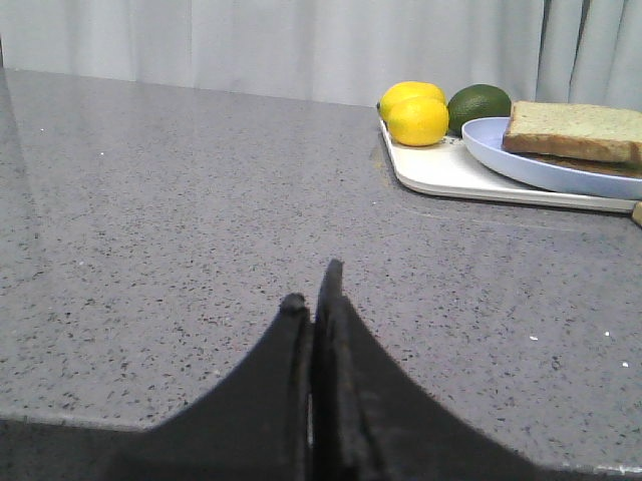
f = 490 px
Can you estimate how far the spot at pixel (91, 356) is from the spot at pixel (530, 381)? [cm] 20 cm
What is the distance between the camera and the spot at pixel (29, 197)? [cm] 36 cm
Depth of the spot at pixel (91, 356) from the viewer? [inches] 9 in
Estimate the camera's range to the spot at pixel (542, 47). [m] 0.73 m
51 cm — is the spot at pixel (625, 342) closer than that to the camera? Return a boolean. true
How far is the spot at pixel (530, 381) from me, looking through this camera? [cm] 23 cm
